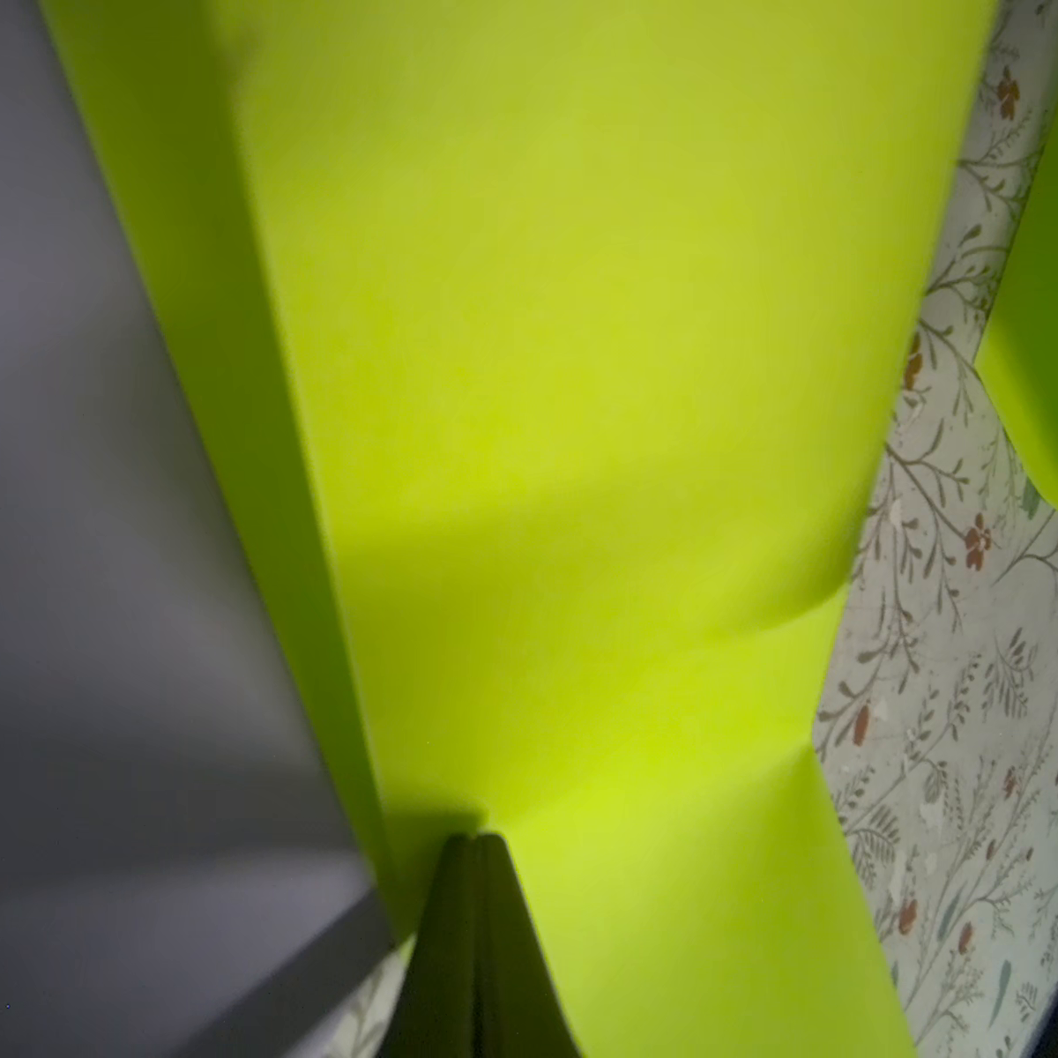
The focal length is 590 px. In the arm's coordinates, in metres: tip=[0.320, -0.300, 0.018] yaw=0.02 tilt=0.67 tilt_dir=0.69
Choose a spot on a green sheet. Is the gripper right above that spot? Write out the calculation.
Green sheet: at (532, 248)
Going straight down, the gripper lands at: (463, 855)
Error right in the image ≈ -0.010 m (as if seen from straight overhead; perspective puts the point's pixel right of the landing spot)
Error up in the image ≈ 0.079 m
Image right, in the arm's axes = (cos(yaw), sin(yaw)) = (cos(0.02), sin(0.02)) = (1.000, 0.020)
Image up, in the arm's axes = (-sin(yaw), cos(yaw)) = (-0.020, 1.000)
Move = error right * image right + error up * image up = -0.010 * (1.000, 0.020) + 0.079 * (-0.020, 1.000) = (-0.012, 0.079) m
Target = tip + move = (0.320, -0.300) + (-0.012, 0.079) = (0.308, -0.221) m
Length of the move = sqrt((-0.012)^2 + 0.079^2) = 0.080 m
Lined up (within 0.02 m)? 0.080 >= 0.02, so no
